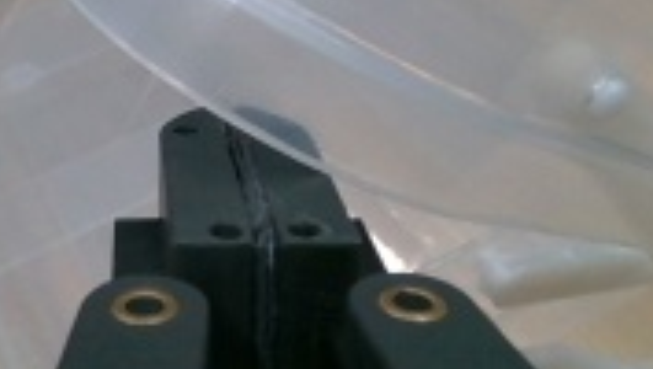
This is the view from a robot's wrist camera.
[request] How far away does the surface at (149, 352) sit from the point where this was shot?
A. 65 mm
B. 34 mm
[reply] A
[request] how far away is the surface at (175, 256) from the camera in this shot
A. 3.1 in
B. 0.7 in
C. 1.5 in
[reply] A
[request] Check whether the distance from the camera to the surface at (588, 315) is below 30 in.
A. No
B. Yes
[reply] B
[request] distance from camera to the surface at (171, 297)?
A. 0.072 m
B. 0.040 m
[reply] A
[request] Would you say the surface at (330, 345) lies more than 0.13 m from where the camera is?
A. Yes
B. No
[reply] B
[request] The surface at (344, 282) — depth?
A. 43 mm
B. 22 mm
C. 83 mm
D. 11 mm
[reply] C
